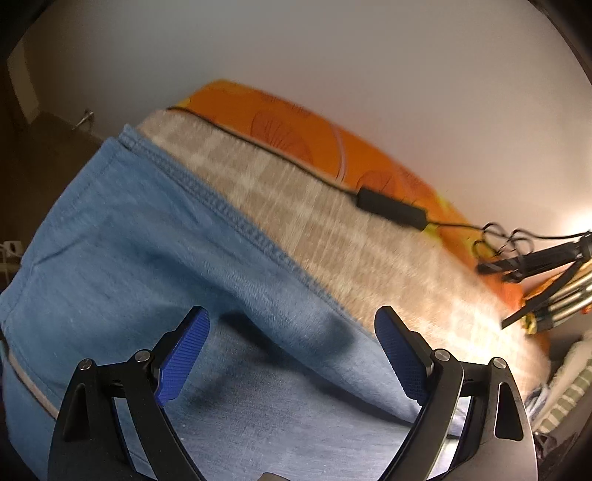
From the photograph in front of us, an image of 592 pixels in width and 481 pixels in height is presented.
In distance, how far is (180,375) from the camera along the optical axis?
0.243ft

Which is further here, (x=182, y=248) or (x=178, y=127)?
(x=178, y=127)

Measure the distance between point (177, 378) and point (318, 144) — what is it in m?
0.21

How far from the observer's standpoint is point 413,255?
193 mm

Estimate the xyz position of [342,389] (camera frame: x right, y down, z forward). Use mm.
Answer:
(30, 88, 120)

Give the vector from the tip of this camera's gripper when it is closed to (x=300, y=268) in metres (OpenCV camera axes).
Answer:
(0.004, -0.022, 0.008)

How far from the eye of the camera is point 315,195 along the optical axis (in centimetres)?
17.9

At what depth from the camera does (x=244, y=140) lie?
0.590ft

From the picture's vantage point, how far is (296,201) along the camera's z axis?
0.17 metres

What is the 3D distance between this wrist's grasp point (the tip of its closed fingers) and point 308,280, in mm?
18

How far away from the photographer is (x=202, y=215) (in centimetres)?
13.5

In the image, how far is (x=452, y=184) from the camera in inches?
8.44

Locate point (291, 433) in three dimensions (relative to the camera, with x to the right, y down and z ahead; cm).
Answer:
(-0.1, 10.9, 10.2)

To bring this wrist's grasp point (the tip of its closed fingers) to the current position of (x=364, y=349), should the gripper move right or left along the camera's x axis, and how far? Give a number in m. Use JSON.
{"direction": "right", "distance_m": 0.042}

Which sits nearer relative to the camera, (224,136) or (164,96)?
(224,136)

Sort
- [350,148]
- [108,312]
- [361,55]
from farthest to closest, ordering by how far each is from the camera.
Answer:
[350,148]
[361,55]
[108,312]

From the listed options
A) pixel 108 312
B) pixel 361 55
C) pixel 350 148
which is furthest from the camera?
pixel 350 148

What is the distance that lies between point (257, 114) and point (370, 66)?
11.8cm

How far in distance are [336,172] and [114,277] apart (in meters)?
0.19

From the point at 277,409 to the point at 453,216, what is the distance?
269 millimetres

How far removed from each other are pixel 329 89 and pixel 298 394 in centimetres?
25.6

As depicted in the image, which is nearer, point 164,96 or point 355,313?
point 355,313

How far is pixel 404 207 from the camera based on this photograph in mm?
186

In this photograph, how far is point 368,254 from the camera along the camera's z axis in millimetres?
176

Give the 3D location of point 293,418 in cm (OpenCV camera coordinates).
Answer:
(0.0, 10.0, 10.7)

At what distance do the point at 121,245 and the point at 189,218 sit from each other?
51 mm

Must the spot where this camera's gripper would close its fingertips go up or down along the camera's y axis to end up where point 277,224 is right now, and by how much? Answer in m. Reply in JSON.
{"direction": "up", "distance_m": 0.051}
